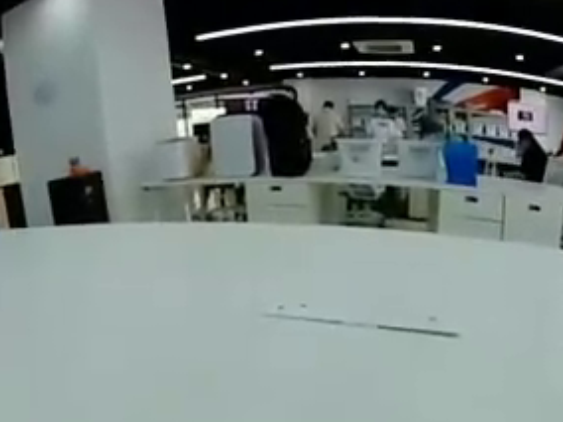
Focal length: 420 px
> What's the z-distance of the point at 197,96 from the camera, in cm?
Close to 534 cm.
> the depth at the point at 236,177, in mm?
About 2527 mm from the camera.
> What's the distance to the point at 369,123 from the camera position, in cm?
It's 535 cm away.
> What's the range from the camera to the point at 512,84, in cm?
Approximately 605 cm.
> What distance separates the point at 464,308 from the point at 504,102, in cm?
~676 cm
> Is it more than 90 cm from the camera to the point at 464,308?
nope
